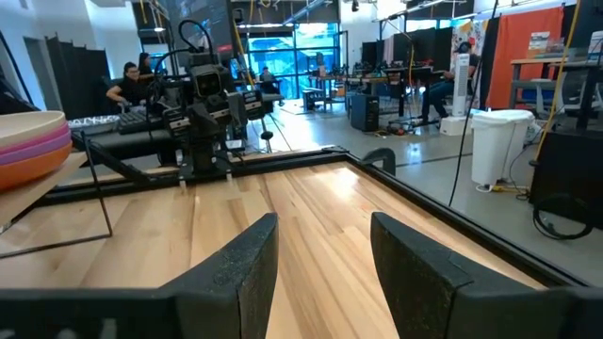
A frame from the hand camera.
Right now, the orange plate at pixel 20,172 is 35 cm from the gripper tips.
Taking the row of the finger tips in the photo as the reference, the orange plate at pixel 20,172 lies above it.
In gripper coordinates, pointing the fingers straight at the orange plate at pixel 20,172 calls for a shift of 29 cm to the left and 5 cm down.
